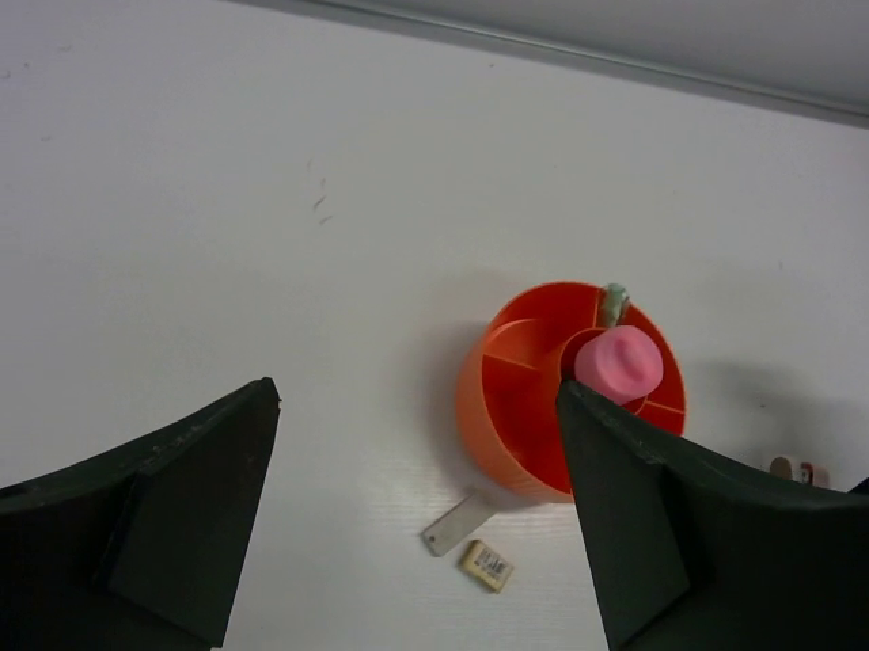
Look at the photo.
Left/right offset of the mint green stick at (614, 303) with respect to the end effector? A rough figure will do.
Right: 13 centimetres
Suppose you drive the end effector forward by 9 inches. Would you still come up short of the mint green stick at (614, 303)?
Nope
